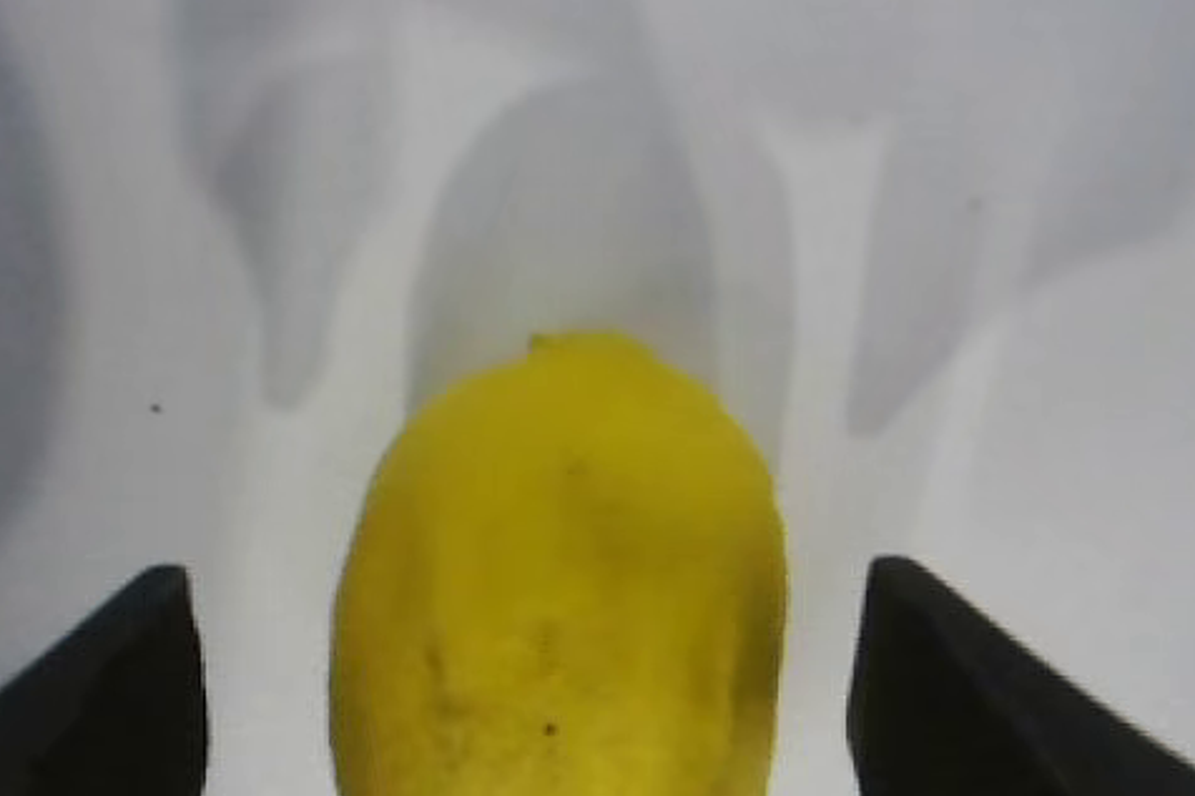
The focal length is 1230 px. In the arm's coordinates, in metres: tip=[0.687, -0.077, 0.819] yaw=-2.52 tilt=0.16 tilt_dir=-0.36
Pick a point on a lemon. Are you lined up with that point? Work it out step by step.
Lemon: pixel (558, 661)
Where the gripper would land: (520, 647)
Gap right in the picture ~ 0.004 m
Gap up in the picture ~ 0.006 m
Picture right, in the arm's axes = (cos(yaw), sin(yaw)) = (cos(-2.52), sin(-2.52)) = (-0.813, -0.582)
Picture up, in the arm's axes = (-sin(yaw), cos(yaw)) = (0.582, -0.813)
Move = gap right * picture right + gap up * picture up = 0.004 * (-0.813, -0.582) + 0.006 * (0.582, -0.813) = (0.000, -0.007) m
Goal = tip + move = (0.687, -0.077) + (0.000, -0.007) = (0.687, -0.084) m
Distance to move = sqrt(0.000**2 + (-0.007)**2) = 0.007 m
Lined up (within 0.02 m)? 0.007 < 0.02, so yes
